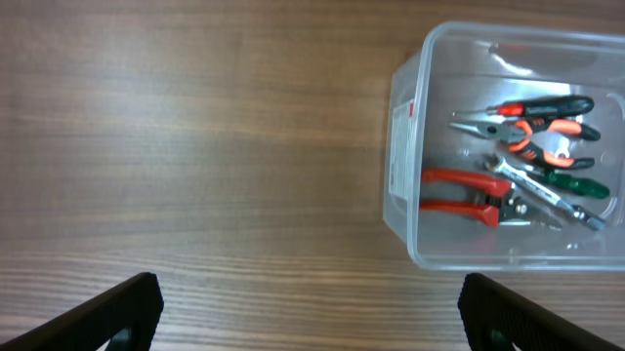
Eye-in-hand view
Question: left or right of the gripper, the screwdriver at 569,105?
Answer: right

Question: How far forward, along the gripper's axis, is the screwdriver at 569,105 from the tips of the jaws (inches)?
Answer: roughly 10.4 inches

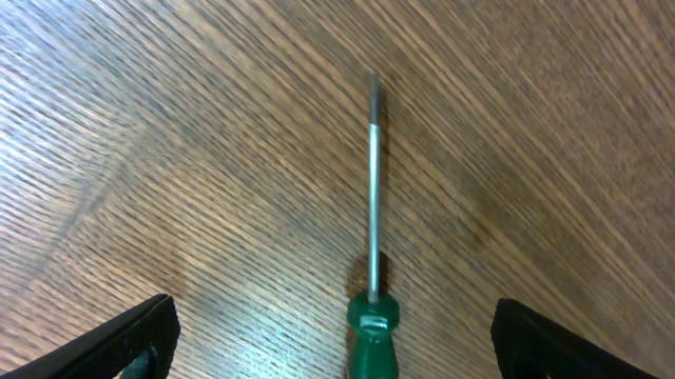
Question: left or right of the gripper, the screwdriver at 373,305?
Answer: right

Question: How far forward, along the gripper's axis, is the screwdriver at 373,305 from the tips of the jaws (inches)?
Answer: roughly 0.4 inches

